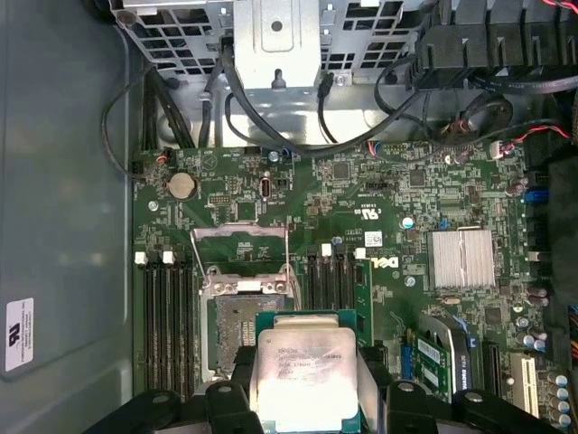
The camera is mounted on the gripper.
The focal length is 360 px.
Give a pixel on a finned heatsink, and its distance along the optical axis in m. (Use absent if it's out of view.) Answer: (462,257), 0.260 m
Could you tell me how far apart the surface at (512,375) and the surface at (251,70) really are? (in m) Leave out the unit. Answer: 0.277
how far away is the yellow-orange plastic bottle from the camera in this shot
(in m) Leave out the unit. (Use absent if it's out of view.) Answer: absent
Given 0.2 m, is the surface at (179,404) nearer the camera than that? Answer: Yep
